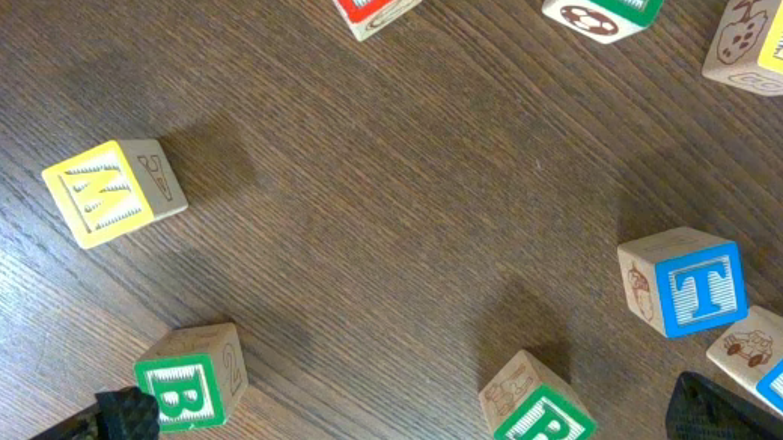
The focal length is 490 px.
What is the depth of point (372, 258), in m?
0.204
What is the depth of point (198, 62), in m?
0.189
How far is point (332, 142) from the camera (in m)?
0.195
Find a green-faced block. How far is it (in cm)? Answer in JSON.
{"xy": [536, 413], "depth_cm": 18.5}
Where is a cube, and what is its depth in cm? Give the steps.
Location: (115, 187)
Edge pixels: (96, 146), (132, 229)
Apparent size = √((132 − 96)² + (229 − 146)²) = 90 px
Actual size ≈ 3.0 cm
Depth = focal length × actual size / apparent size = 490 × 3.0 / 90 = 16.3 cm
